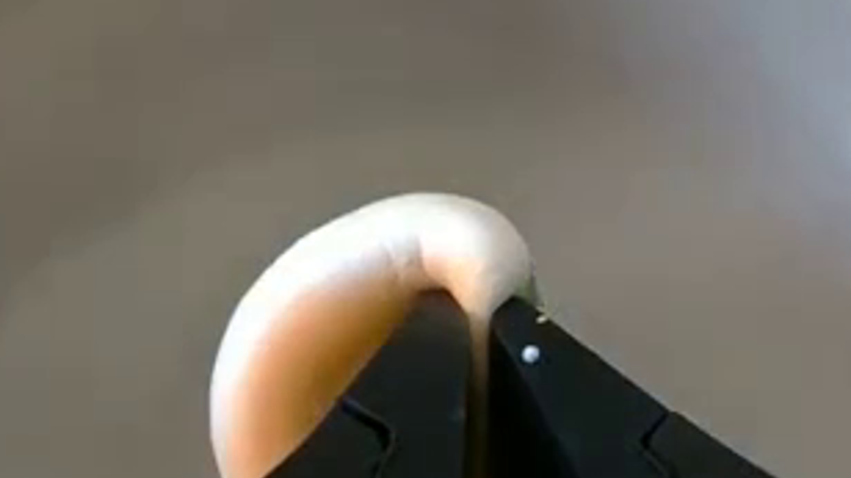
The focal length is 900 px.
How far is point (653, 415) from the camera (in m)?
0.074
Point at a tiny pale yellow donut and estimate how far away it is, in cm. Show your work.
Pixel: (418, 244)
Opposite edges: (210, 397), (520, 239)
Size in the image = sqrt((520 - 210)**2 + (397 - 239)**2) = 348 px
True size ~ 4.5 cm
Depth = focal length * true size / size in the image = 900 * 4.5 / 348 = 11.6 cm
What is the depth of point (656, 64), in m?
0.141
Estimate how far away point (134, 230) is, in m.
0.127
